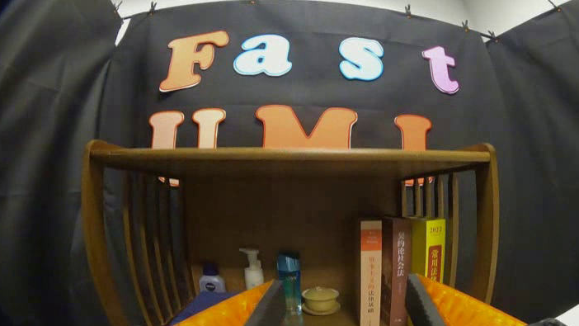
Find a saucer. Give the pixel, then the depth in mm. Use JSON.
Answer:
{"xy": [323, 311], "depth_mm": 542}

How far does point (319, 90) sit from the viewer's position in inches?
39.85

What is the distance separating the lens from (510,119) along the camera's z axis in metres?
1.028

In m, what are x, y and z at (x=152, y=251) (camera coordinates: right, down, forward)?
(-0.287, 0.196, 0.472)

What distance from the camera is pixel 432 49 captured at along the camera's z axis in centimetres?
110.5

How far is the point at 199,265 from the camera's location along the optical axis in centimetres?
63.4

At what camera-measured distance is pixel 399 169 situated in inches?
16.70

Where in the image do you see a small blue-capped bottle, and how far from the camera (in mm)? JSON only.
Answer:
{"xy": [211, 277], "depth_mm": 591}

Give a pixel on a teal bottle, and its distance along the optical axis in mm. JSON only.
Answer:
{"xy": [289, 277], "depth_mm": 568}

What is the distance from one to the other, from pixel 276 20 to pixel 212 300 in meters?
1.263

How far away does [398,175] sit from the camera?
533mm

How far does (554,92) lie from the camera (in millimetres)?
765

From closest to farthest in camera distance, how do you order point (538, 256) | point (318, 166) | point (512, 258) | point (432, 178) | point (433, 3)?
point (318, 166) < point (432, 178) < point (538, 256) < point (512, 258) < point (433, 3)

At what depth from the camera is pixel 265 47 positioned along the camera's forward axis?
106.0 cm

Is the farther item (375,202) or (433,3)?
(433,3)

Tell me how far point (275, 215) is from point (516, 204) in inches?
44.76

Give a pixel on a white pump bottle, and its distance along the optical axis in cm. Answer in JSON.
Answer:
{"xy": [252, 270], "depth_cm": 59.7}

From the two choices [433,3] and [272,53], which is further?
[433,3]

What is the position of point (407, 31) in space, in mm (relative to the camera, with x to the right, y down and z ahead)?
(558, -783, 1127)

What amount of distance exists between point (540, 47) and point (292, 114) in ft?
4.603

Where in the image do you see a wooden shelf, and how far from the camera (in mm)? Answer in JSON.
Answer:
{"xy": [291, 158], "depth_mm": 319}

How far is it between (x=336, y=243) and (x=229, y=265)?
0.922ft
